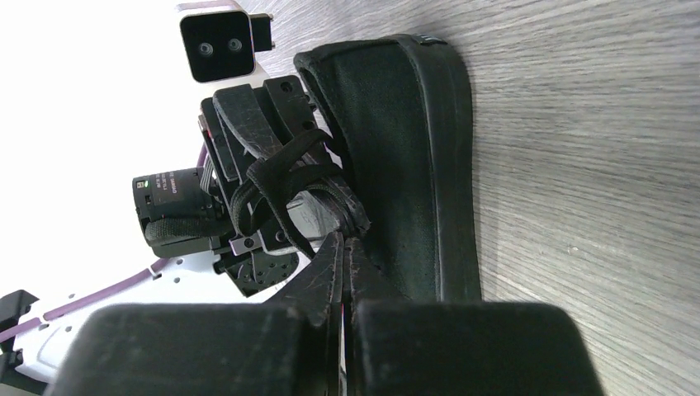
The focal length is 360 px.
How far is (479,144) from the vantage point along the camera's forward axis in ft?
0.574

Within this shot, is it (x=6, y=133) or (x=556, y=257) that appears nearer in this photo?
(x=556, y=257)

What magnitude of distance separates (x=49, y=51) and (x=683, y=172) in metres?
0.806

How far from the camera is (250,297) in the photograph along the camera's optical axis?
35.9 cm

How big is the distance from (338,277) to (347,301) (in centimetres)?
1.6

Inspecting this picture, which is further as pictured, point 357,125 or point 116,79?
point 116,79

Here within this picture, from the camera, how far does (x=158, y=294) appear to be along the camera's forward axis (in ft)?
1.029

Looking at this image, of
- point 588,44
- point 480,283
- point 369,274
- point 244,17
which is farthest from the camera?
point 244,17

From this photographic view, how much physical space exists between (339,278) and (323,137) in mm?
103

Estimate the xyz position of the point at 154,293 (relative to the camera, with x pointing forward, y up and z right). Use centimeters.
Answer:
(31.3, -8.3, -17.5)

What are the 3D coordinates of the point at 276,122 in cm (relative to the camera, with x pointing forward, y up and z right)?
(20.0, 4.3, -4.2)

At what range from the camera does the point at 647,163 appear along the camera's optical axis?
112 mm

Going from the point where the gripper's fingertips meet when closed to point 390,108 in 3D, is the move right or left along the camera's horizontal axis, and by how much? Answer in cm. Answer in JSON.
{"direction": "right", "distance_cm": 2.0}

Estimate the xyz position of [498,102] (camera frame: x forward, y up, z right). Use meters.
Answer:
(0.159, 0.043, 0.066)

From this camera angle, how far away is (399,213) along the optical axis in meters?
0.178

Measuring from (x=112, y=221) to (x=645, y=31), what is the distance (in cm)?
82.1

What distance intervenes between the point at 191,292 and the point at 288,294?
0.913ft

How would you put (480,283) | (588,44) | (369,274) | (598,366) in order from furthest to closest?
1. (480,283)
2. (598,366)
3. (588,44)
4. (369,274)

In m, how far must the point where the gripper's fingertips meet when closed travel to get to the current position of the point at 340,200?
0.019

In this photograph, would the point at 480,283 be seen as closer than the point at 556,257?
No

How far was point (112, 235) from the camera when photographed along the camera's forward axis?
0.705 metres

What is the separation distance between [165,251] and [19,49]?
56.3cm

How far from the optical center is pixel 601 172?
0.125 m

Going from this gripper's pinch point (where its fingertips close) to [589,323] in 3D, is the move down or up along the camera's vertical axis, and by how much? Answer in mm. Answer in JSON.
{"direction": "down", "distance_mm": 33}

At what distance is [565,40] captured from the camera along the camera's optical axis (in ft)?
0.415

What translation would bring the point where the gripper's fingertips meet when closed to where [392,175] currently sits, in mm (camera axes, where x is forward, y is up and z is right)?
(22, 28, 22)

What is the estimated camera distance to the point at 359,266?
0.102 meters
